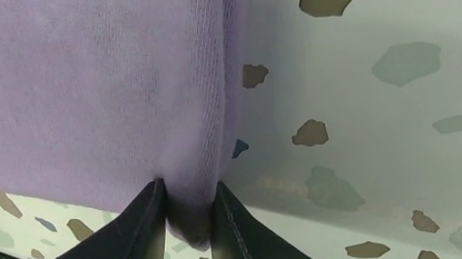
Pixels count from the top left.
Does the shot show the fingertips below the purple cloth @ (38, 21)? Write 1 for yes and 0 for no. 1
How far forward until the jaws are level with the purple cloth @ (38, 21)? ~1.9 cm
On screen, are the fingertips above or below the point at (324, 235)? above
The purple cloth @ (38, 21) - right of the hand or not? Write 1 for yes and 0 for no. 0
